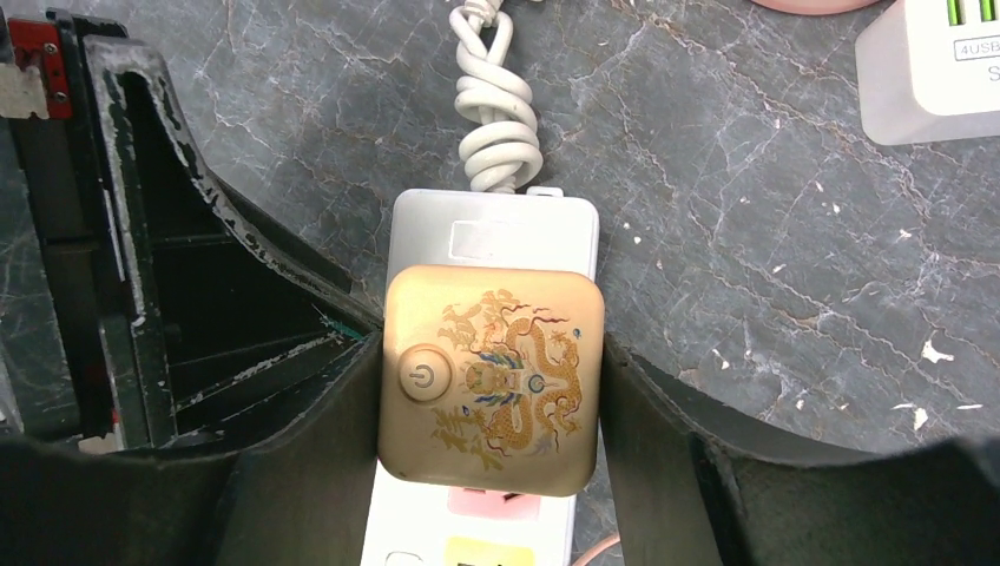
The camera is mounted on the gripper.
- How far off is the pink plug @ (480, 504) from the hand's fingertips? A rough figure will do. Don't use digits.
- Seven centimetres.
- Is the separation between the beige cube adapter @ (494, 330) and the tool tip below 1.2 centimetres? True or false?
- False.
